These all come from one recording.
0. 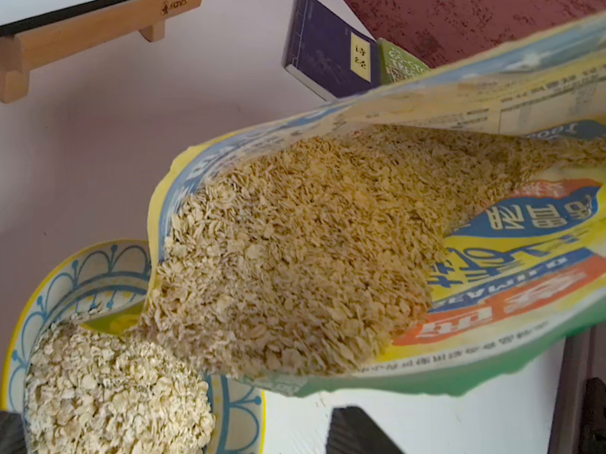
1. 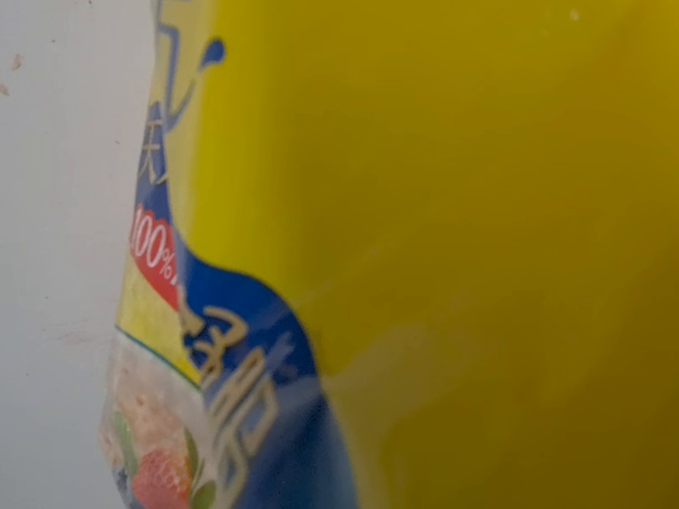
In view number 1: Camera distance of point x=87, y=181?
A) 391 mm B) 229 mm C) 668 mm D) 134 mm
B
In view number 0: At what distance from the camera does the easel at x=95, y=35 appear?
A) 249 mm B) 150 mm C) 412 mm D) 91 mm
A
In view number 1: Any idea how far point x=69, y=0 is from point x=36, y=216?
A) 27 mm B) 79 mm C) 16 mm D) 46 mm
B
